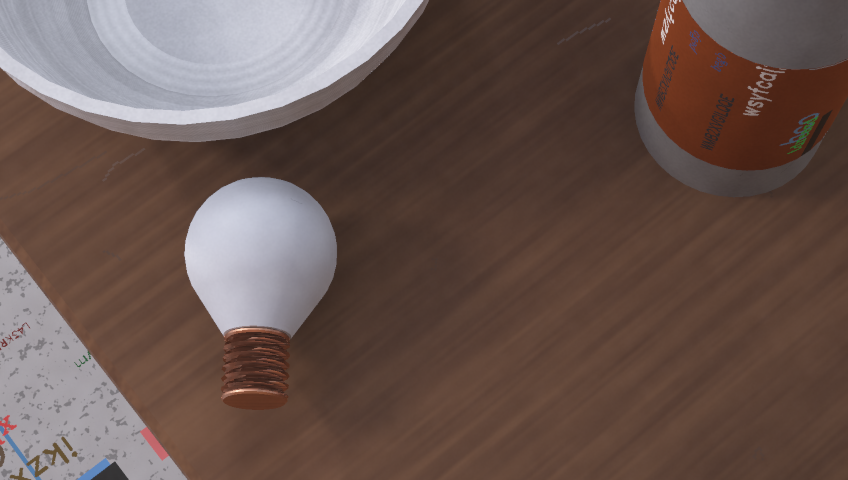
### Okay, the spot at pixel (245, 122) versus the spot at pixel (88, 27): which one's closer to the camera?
spot at pixel (245, 122)

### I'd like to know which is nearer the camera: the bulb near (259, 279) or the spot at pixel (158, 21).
bulb near (259, 279)

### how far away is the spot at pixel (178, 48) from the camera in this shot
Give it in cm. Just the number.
35.7

